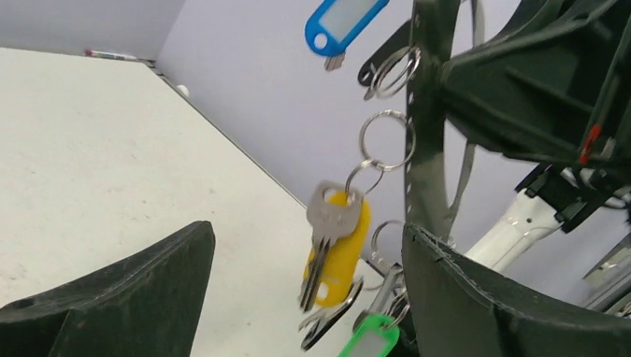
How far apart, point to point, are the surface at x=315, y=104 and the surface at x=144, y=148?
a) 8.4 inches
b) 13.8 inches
b)
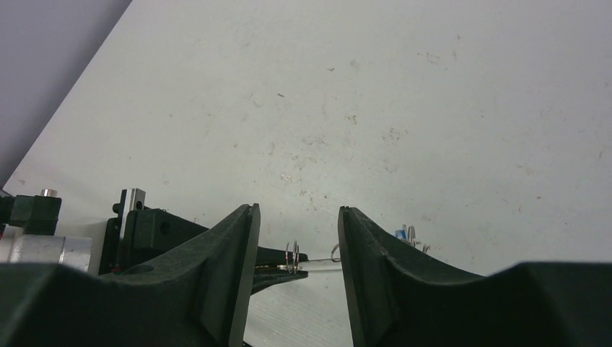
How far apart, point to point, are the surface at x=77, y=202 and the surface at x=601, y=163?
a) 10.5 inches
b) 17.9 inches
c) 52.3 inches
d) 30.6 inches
d)
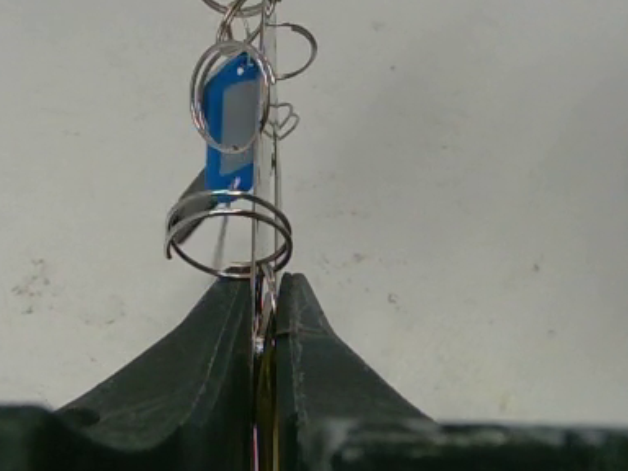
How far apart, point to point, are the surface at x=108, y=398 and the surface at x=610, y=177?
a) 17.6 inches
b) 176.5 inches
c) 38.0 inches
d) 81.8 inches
a)
